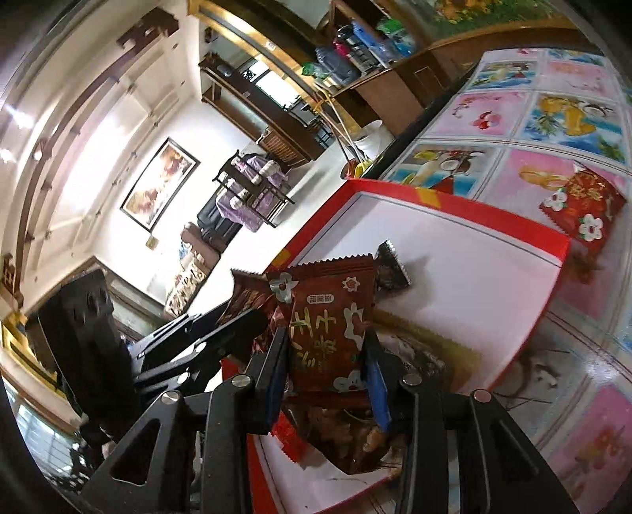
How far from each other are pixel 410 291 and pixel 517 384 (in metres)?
0.100

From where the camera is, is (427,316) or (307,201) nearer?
(427,316)

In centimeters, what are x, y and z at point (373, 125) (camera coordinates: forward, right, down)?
(166.4, 40.8, -117.2)

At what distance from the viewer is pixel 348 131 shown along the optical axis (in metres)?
1.793

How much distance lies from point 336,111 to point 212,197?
125.49 inches

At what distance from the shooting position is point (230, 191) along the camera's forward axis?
2648 mm

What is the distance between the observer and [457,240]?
0.158 meters

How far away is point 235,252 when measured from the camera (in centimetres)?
356.5

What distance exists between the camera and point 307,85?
163.1cm

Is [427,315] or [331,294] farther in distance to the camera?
[427,315]

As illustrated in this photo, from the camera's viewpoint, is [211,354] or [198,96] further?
[198,96]

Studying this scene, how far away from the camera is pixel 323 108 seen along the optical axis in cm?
169.6

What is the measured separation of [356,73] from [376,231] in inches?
65.35

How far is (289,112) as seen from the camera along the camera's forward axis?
3.158 m

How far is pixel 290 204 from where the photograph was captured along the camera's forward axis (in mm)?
3010

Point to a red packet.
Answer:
[584, 208]

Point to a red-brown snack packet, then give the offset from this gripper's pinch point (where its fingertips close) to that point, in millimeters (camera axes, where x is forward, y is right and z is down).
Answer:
[330,316], offset (-22, 2, -17)

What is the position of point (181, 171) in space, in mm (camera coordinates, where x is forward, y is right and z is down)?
(3930, -2806, -2012)

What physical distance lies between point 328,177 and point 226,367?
2673 millimetres
